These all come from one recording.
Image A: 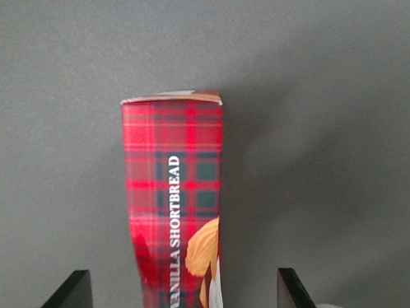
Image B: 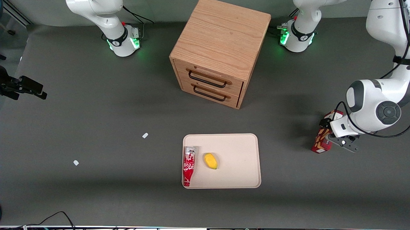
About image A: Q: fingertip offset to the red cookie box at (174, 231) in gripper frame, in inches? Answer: 0.0 inches left, then 1.3 inches up, then 1.1 inches back.
